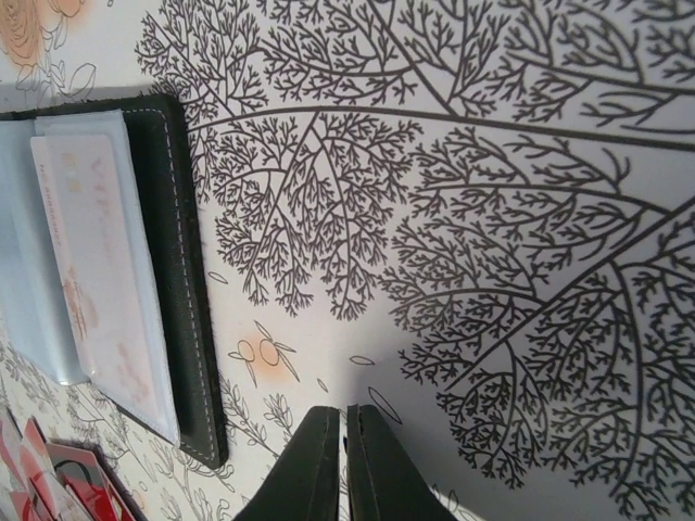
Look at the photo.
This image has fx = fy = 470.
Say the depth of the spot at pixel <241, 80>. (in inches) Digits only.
3.7
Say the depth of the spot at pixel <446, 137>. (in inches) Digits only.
2.7
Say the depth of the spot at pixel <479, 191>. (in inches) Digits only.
2.7
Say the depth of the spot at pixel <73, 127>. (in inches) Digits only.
5.0
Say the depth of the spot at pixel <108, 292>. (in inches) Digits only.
5.5
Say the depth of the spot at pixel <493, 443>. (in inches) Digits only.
3.1
